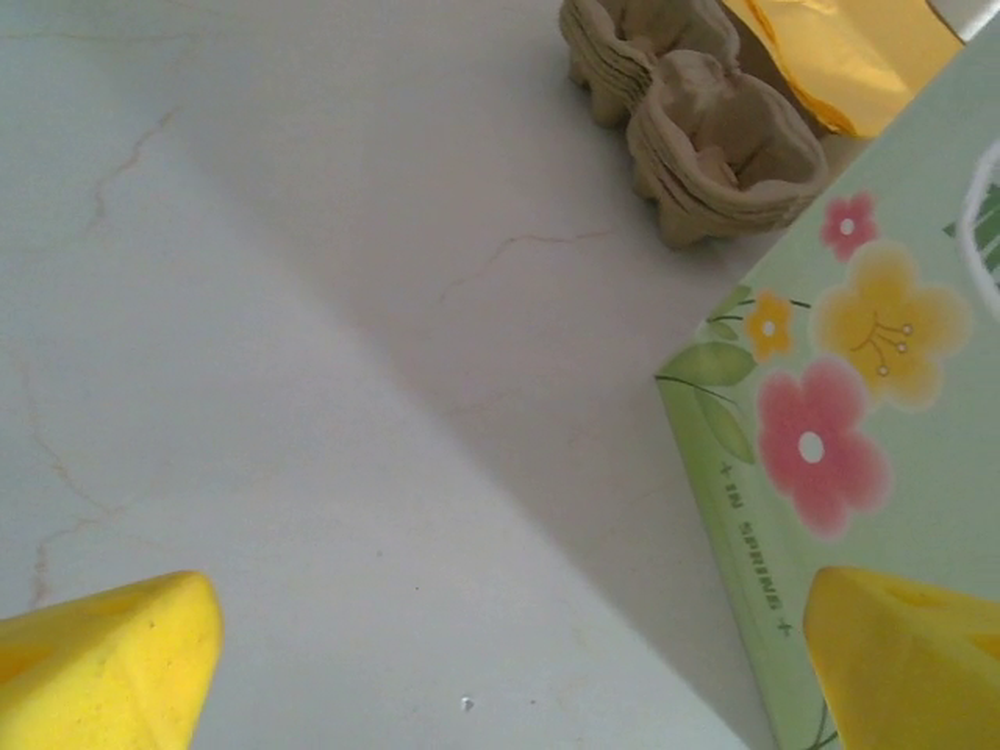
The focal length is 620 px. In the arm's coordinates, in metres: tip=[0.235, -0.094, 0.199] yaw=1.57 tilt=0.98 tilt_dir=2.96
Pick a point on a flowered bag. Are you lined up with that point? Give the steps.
Flowered bag: pixel (832, 394)
Going straight down, the gripper lands at: (394, 672)
Gap right in the image ≈ 0.142 m
Gap up in the image ≈ 0.087 m
Image right, in the arm's axes = (cos(yaw), sin(yaw)) = (cos(1.57), sin(1.57)) = (0.001, 1.000)
Image up, in the arm's axes = (-sin(yaw), cos(yaw)) = (-1.000, 0.001)
Move = gap right · image right + gap up · image up = 0.142 · (0.001, 1.000) + 0.087 · (-1.000, 0.001) = (-0.087, 0.142) m
New position = tip + move = (0.235, -0.094) + (-0.087, 0.142) = (0.148, 0.048) m
Length of the move = √((-0.087)² + 0.142²) = 0.167 m
Lined up (within 0.02 m)? 0.167 ≥ 0.02, so no
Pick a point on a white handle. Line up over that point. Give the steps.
White handle: pixel (977, 261)
Going straight down, the gripper lands at: (394, 672)
Gap right in the image ≈ 0.136 m
Gap up in the image ≈ 0.095 m
Image right, in the arm's axes = (cos(yaw), sin(yaw)) = (cos(1.57), sin(1.57)) = (0.001, 1.000)
Image up, in the arm's axes = (-sin(yaw), cos(yaw)) = (-1.000, 0.001)
Move = gap right · image right + gap up · image up = 0.136 · (0.001, 1.000) + 0.095 · (-1.000, 0.001) = (-0.095, 0.136) m
New position = tip + move = (0.235, -0.094) + (-0.095, 0.136) = (0.140, 0.042) m
Length of the move = √((-0.095)² + 0.136²) = 0.166 m
Lined up to begin with (within 0.02 m)? 0.166 ≥ 0.02, so no
